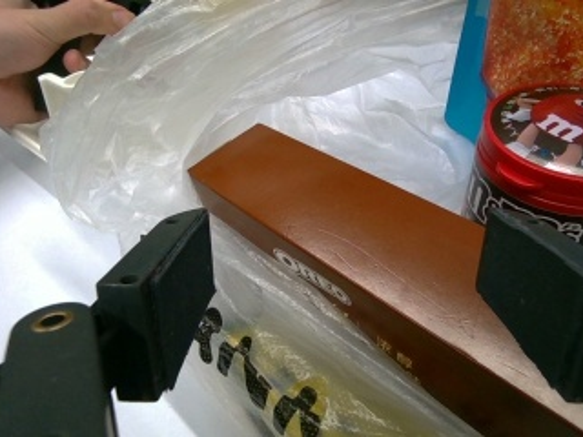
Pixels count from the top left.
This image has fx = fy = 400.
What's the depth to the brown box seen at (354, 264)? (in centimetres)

13.6 cm

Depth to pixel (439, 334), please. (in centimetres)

11.4 cm

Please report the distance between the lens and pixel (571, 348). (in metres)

0.068 m

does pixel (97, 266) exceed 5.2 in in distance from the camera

yes

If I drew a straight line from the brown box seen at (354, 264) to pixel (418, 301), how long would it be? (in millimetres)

25 mm

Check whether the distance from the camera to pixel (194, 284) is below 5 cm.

no

